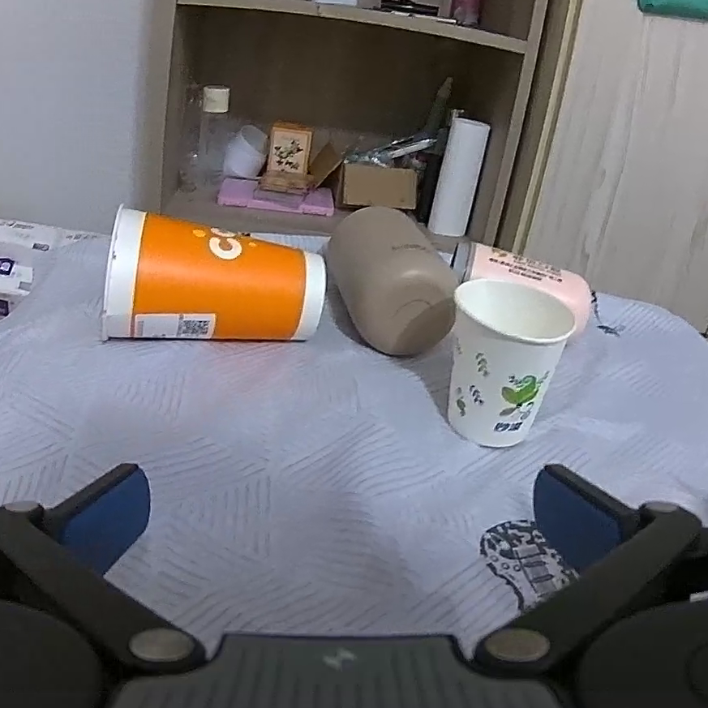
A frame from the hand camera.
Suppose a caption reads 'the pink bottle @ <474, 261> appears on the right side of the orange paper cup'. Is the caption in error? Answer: no
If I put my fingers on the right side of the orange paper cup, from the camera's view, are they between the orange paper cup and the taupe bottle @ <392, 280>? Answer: yes
